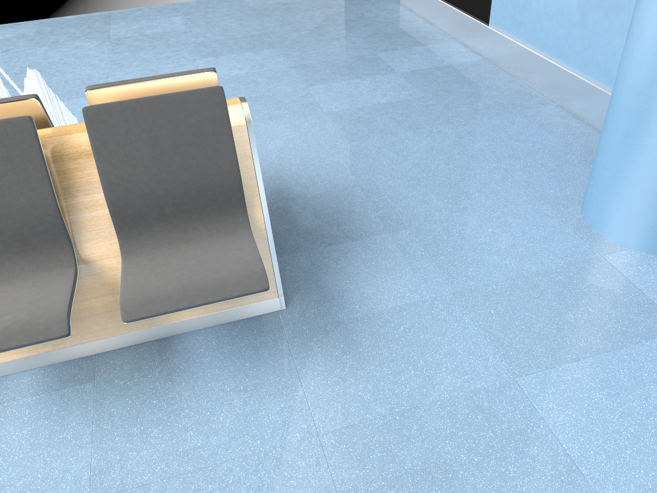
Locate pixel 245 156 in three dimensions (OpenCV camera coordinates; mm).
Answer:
(-320, -345, 2192)

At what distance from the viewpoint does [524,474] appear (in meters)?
1.76

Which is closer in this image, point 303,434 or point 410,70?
point 303,434

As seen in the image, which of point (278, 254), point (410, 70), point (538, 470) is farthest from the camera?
point (410, 70)

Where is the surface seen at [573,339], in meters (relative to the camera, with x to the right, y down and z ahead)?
(0.94, 0.36, 2.19)

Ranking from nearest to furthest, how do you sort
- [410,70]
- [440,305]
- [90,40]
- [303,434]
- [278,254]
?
[303,434] → [440,305] → [278,254] → [410,70] → [90,40]

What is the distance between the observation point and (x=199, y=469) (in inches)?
72.0

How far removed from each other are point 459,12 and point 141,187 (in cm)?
380

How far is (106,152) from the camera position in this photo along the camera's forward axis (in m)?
2.00

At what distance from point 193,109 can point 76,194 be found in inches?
20.9

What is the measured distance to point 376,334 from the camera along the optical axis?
2.26 metres

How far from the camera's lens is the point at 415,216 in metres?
2.90

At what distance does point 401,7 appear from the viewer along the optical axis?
592 cm

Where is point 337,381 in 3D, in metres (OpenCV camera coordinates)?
(0.03, 0.49, 2.08)

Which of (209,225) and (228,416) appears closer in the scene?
(228,416)

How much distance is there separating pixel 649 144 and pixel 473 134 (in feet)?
4.42

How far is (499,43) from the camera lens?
439 cm

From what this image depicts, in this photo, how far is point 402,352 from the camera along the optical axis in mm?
2181

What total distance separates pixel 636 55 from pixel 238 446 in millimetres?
2116

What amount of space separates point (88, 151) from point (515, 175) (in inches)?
86.9

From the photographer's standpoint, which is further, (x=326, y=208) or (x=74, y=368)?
(x=326, y=208)

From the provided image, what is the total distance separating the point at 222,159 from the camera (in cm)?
210

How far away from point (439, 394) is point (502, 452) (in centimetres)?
29
